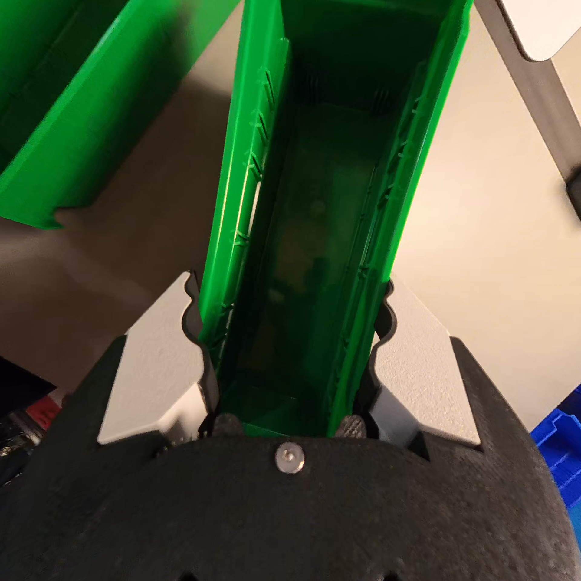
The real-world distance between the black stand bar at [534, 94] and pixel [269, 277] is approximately 36cm.
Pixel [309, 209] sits 20cm from the camera.
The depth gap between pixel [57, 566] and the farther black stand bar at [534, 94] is 23cm.
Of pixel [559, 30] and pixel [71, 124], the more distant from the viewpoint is pixel [559, 30].
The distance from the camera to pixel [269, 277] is 21cm.
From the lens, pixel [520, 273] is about 33cm away.
